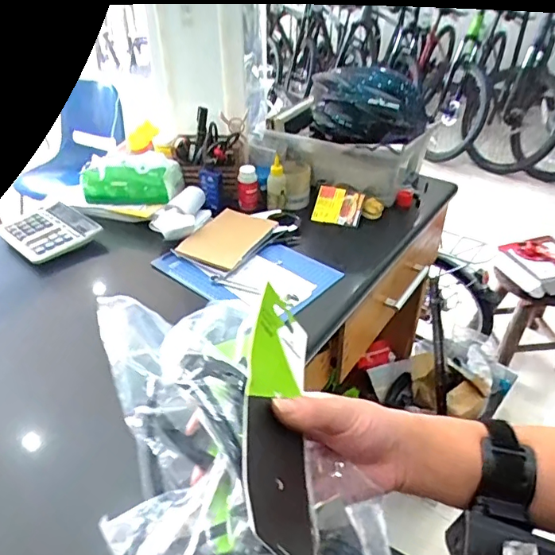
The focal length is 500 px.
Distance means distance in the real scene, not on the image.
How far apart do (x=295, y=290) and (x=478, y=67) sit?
200.3 cm

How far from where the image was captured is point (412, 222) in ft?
3.882

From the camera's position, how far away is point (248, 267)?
3.101 feet

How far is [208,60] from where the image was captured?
1.076m

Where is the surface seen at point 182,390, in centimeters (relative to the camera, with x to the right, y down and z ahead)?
(-5.5, 6.5, 28.7)

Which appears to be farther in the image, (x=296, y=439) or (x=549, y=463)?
(x=549, y=463)

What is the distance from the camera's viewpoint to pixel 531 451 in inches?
14.01

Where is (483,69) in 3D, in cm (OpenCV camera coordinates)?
(98.9, -99.7, 238.3)

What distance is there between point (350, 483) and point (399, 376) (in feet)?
4.245

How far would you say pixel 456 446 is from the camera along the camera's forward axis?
0.360 m

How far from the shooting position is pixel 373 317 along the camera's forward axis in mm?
1443

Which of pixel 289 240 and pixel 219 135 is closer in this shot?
pixel 289 240

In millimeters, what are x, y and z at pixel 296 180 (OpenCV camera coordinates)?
(44, -217, 1119)

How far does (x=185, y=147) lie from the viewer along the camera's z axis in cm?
111.6

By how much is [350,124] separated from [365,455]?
869 mm

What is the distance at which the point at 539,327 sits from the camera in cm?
215.0

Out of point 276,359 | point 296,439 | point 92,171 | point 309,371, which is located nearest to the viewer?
point 296,439

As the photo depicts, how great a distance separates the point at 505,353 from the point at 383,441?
1.878m

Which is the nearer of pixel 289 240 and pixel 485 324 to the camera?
pixel 289 240

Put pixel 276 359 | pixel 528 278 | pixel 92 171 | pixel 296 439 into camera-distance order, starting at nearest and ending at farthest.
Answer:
pixel 296 439, pixel 276 359, pixel 92 171, pixel 528 278

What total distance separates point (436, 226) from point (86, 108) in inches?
79.23

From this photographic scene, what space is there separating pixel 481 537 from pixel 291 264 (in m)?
0.709

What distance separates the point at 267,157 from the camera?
1170 mm
